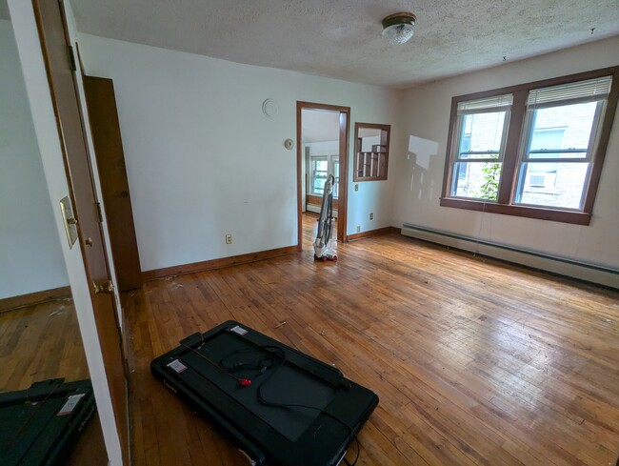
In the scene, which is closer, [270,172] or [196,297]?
[196,297]

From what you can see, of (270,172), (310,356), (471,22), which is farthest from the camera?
(270,172)

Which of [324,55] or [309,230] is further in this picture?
[309,230]

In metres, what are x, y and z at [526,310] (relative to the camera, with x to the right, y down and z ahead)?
(2.06, 0.73, 2.64)

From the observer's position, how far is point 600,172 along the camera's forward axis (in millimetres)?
3021

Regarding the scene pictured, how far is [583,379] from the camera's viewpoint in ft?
5.91

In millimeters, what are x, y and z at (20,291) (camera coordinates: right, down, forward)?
(-802, 161, 772)

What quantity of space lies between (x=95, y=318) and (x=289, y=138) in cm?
338

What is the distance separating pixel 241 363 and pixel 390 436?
3.03ft

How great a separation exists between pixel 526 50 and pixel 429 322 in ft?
10.6

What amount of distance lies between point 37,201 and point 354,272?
3194mm

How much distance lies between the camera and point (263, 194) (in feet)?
12.5

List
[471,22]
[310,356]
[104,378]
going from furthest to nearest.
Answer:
1. [471,22]
2. [310,356]
3. [104,378]

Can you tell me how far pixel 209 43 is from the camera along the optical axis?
279cm

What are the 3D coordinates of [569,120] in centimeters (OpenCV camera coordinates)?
(299, -129, 320)

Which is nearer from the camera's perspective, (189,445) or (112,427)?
(112,427)

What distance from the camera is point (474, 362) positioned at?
1.95 meters

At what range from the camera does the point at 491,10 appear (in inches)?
88.4

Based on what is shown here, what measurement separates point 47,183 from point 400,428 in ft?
5.82

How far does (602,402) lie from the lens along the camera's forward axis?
64.3 inches

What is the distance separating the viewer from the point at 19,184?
0.64 metres

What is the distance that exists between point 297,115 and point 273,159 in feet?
2.33

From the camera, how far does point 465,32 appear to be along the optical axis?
264cm
